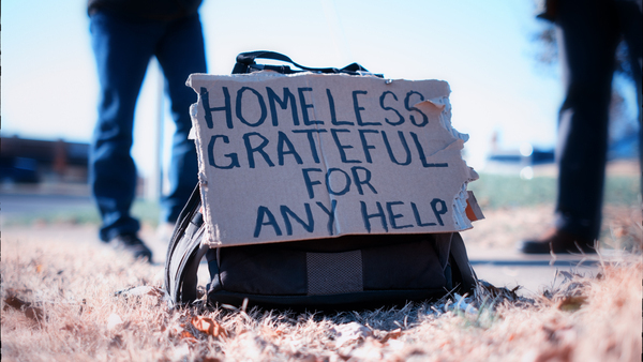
Prompt: Which has the larger depth value, the brown shoe at (557, 244) or the dark trousers at (120, 104)? Reply in plain English.
Response: Of the pair the brown shoe at (557, 244) and the dark trousers at (120, 104), the one farther out is the brown shoe.

Prompt: Give your best guess for how wide the brown shoe at (557, 244) is. Reply in plain English.
Response: A grasp on the brown shoe at (557, 244) requires a jaw opening of about 0.09 metres.

Prompt: From the image, estimate how long the brown shoe at (557, 244) really is. Reply in plain English.
Response: Judging from the image, the brown shoe at (557, 244) is about 0.30 metres long.

